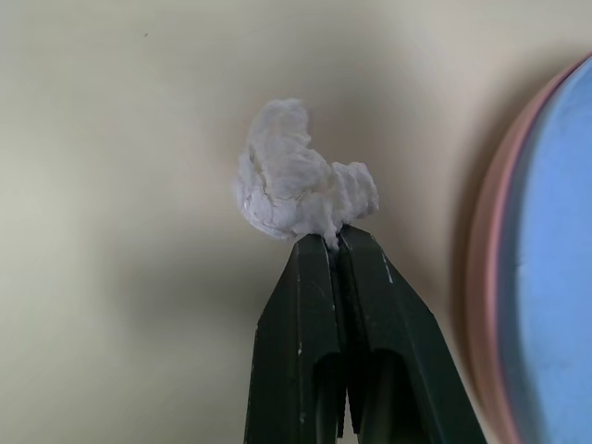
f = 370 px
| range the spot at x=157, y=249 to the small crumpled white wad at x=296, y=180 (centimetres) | 4.0 |
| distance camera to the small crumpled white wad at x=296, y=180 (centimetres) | 9.2 |
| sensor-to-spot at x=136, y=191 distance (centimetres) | 9.5 |
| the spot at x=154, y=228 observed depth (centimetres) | 9.5 |
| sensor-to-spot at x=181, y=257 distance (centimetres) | 9.6 |
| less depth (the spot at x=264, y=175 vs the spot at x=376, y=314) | spot at x=376, y=314 |
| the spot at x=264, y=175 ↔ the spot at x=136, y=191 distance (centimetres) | 3.4 |
